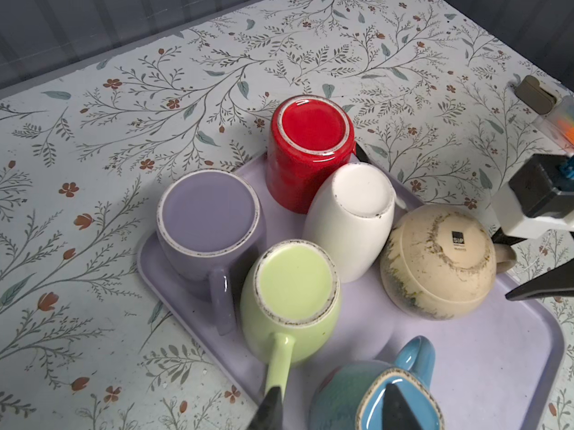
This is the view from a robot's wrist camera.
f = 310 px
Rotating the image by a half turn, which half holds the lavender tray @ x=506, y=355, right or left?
left

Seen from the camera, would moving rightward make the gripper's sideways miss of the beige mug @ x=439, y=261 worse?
no

